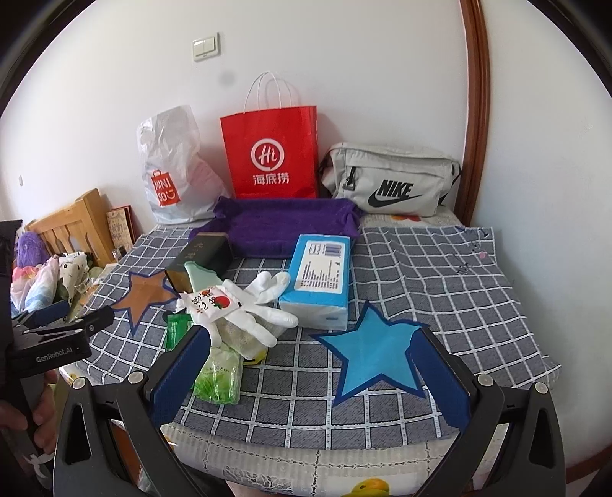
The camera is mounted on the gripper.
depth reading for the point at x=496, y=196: 50 centimeters
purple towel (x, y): x=283, y=223
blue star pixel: x=377, y=359
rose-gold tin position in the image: rose-gold tin not found
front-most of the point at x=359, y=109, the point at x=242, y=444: the point at x=242, y=444
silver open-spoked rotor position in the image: no silver open-spoked rotor in view
